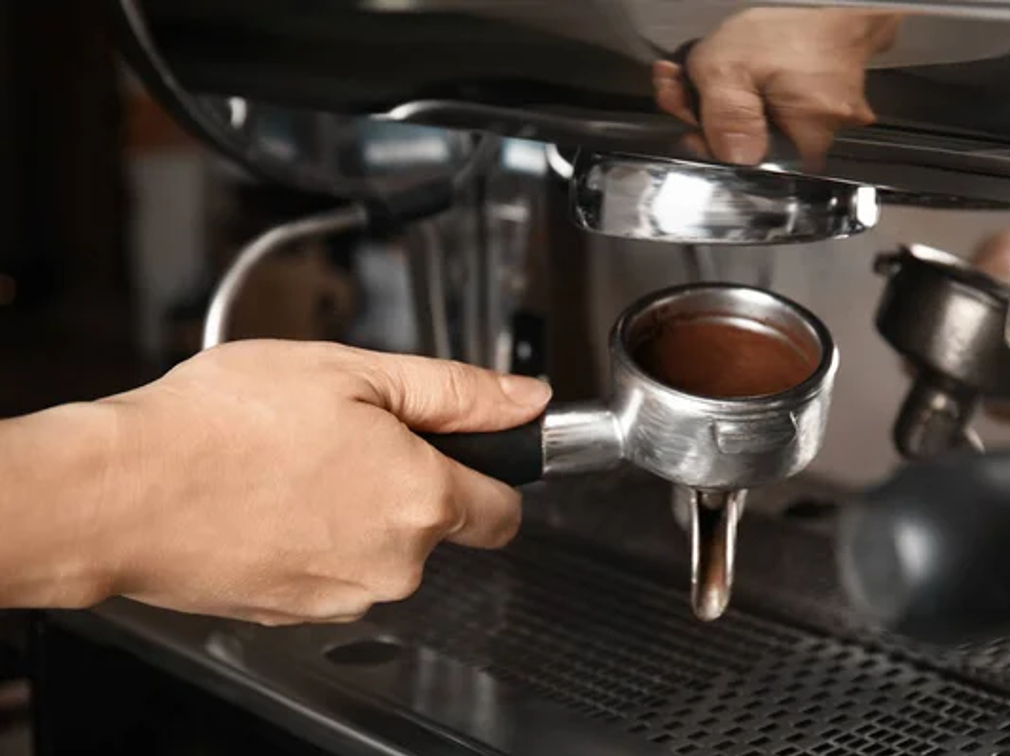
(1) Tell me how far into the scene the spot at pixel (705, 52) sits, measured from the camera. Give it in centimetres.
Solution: 65.0 cm
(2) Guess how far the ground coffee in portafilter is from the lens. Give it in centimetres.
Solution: 70.7 cm
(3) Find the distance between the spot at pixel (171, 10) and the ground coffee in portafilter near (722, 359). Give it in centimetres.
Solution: 25.6 cm
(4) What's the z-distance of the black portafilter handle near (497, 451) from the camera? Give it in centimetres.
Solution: 70.2 cm
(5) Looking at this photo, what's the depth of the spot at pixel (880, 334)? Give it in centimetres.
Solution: 81.9 cm
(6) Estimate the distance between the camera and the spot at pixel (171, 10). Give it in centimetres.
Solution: 81.6 cm
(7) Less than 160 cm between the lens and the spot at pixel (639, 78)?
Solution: yes
